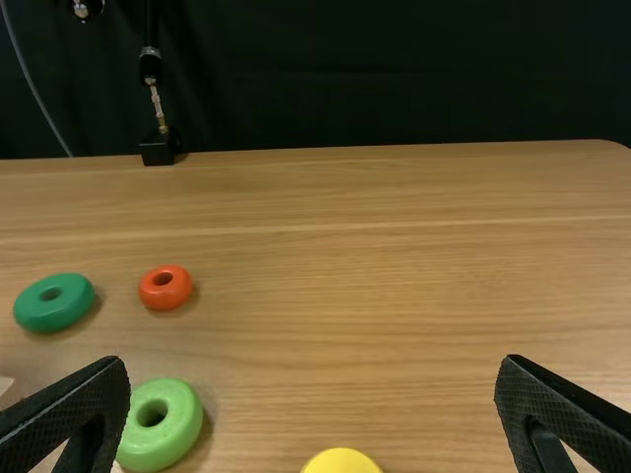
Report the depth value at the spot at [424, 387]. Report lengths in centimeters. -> 25.1 cm
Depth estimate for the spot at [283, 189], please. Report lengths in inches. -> 19.4 in
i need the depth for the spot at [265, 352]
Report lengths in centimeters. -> 28.1 cm
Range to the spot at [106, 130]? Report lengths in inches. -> 27.0 in
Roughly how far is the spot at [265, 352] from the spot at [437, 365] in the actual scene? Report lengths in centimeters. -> 12.2 cm
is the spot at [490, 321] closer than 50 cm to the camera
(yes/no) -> Yes
